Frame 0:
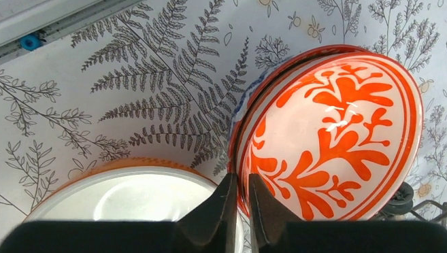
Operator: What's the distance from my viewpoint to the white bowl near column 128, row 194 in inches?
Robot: 7.4 inches
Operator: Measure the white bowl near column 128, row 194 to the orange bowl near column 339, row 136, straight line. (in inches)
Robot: 5.5 inches
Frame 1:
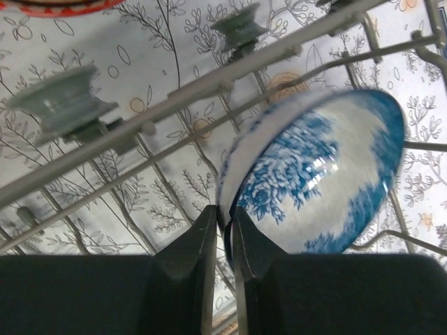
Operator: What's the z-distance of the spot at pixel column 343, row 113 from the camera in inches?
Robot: 6.0 inches
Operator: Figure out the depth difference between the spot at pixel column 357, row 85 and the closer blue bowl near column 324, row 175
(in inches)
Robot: 2.2 inches
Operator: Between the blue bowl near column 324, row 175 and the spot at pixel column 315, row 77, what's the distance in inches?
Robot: 3.2 inches
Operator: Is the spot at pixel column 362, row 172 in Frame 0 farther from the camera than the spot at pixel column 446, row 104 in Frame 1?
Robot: no
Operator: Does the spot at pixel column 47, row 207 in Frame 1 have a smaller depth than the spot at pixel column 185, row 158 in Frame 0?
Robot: yes
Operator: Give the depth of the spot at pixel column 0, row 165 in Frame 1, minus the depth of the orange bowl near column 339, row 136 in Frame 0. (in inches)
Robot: -0.9 inches
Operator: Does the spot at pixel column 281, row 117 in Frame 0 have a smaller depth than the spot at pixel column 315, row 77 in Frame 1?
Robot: yes
